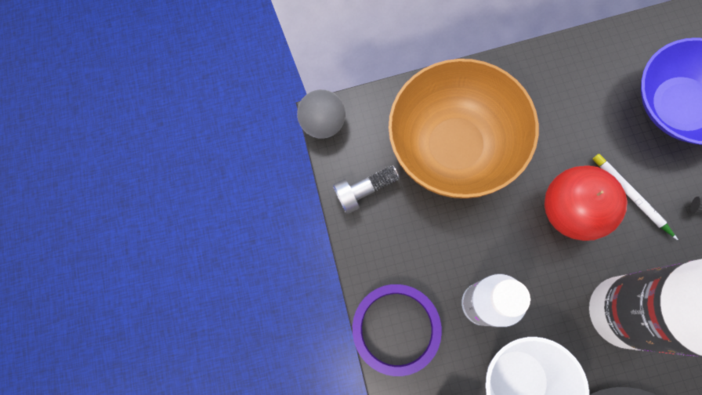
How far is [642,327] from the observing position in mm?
433

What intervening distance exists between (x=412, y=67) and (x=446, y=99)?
23.46 inches

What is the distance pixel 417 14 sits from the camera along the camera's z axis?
0.97 m

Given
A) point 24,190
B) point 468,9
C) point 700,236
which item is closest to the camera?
point 700,236

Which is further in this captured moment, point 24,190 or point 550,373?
point 24,190

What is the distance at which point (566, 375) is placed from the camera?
1.585ft

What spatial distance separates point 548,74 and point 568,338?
30.8 cm

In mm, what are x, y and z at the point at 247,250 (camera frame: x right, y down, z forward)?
(-312, 160, 1524)

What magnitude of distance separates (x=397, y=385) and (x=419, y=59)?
2.611ft

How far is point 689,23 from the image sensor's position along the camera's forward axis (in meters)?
0.61

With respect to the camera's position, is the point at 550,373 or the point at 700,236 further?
the point at 700,236

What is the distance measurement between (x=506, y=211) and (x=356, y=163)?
0.600 ft

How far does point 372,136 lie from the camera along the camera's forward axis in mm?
609

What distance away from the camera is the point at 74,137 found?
1664 mm

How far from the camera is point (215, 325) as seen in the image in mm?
1478

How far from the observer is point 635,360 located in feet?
1.73

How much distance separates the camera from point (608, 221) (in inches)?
19.67

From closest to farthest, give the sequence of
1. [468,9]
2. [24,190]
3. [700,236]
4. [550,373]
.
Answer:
[550,373] < [700,236] < [468,9] < [24,190]

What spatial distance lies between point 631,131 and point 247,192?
1.18 m

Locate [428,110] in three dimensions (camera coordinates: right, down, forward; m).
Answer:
(0.093, -0.103, 0.599)

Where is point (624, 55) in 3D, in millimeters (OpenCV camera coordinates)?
(330, -172, 608)

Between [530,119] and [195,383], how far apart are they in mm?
1263

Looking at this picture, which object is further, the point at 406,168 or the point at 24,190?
the point at 24,190
